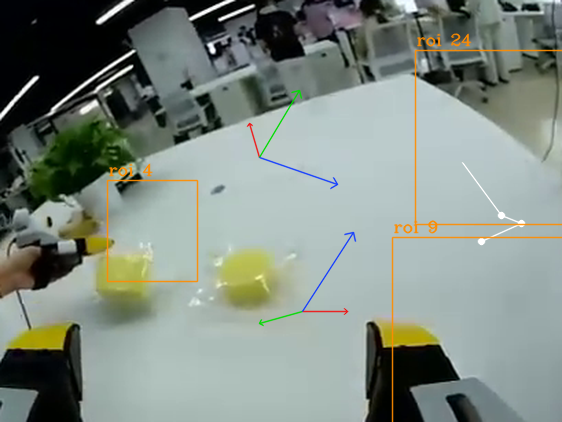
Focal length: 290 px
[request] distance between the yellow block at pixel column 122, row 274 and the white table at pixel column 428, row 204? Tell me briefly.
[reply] ~0.500 meters
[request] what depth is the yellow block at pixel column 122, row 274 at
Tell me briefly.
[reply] Roughly 0.418 meters from the viewpoint.
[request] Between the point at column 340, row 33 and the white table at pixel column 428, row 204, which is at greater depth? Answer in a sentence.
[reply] The point at column 340, row 33 is farther.
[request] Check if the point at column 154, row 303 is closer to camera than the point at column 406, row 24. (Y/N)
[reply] Y
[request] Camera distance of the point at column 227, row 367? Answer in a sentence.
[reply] Its depth is about 0.301 meters.
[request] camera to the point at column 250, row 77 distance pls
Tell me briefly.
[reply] About 3.212 meters from the camera.
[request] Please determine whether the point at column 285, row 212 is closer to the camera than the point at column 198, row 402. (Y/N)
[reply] N
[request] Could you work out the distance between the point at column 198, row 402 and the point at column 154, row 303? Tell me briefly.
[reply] Somewhere around 0.211 meters.
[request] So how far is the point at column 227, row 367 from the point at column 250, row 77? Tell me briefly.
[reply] Approximately 3.419 meters.
